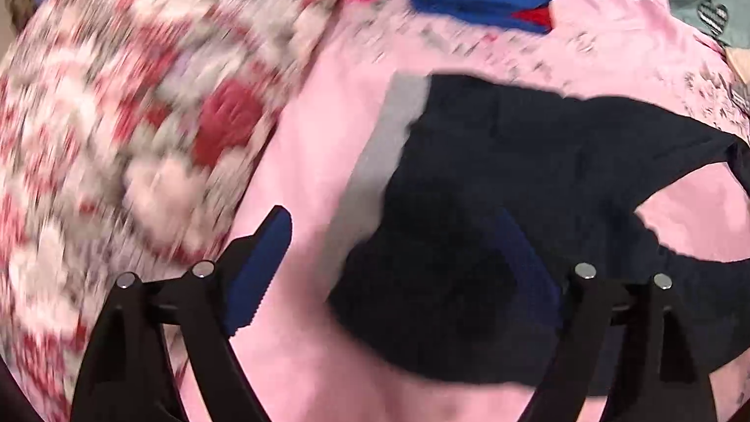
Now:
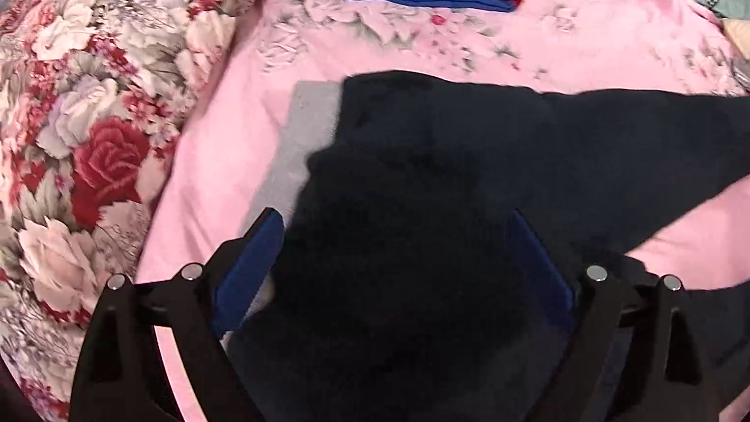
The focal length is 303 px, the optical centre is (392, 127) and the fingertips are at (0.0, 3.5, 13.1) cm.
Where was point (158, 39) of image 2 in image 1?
[277, 21]
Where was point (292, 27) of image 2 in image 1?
[375, 30]
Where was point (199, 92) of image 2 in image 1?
[299, 72]
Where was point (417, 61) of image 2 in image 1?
[476, 68]
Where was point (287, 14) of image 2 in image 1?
[369, 19]
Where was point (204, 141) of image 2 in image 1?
[303, 112]
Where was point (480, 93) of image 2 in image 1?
[528, 92]
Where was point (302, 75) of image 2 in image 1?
[394, 68]
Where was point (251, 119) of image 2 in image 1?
[350, 98]
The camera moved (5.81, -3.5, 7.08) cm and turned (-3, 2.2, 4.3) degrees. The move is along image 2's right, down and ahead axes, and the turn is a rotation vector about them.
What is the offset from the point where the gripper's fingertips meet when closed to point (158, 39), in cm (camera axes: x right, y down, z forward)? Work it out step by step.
In image 1: (277, 21)
Lens distortion: too large to triangulate
Depth ≈ 17.8 cm
Right of the camera ≈ -18.4 cm
Down from the camera ≈ -6.9 cm
From the fingertips = (right, down, depth) − fingertips = (-18.4, -6.9, 17.8) − (0.0, 3.5, 13.1) = (-18.4, -10.4, 4.7) cm
Between the fingers? no
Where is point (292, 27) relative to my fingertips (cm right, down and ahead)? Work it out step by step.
In image 1: (375, 30)
Lens distortion: too large to triangulate
Depth ≈ 28.9 cm
Right of the camera ≈ -10.4 cm
Down from the camera ≈ -10.3 cm
From the fingertips = (right, down, depth) − fingertips = (-10.4, -10.3, 28.9) − (0.0, 3.5, 13.1) = (-10.4, -13.8, 15.8) cm
Between the fingers? no
